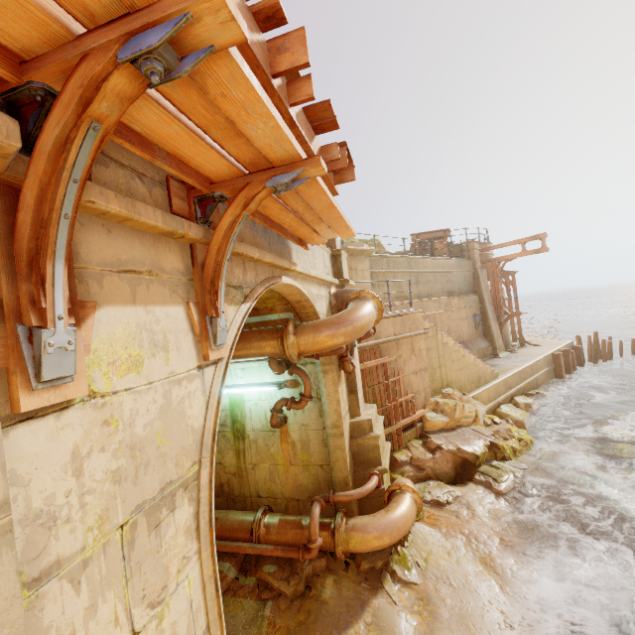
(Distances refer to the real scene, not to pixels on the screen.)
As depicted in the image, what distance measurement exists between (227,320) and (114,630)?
1.83m

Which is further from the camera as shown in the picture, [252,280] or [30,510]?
[252,280]

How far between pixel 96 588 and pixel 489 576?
6.98m

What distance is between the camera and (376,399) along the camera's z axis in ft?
28.2

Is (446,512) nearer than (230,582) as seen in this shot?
No

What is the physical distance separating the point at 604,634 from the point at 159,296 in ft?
26.7

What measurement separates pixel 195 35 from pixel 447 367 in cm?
1162

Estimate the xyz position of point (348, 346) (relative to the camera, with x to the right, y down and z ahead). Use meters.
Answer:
(0.57, 0.53, 5.80)

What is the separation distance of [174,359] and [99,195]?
3.20ft

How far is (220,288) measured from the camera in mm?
2303

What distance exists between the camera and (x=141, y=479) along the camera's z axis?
1.65 meters

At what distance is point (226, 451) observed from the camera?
21.9ft

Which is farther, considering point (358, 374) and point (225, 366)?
point (358, 374)

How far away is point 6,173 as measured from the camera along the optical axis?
1.14 metres

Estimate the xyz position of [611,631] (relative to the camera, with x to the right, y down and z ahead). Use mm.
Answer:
(4705, 5023, 5078)

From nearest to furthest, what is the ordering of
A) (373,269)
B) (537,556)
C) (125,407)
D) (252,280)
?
(125,407) < (252,280) < (537,556) < (373,269)

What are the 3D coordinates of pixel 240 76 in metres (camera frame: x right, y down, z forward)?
(-0.31, -0.99, 1.30)

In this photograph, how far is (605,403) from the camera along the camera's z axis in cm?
1583

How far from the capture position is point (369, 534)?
17.4 ft

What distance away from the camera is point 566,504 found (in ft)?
25.9

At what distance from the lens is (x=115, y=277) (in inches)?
64.7

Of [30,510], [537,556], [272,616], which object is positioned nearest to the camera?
[30,510]

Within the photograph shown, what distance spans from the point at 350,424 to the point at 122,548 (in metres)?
5.52
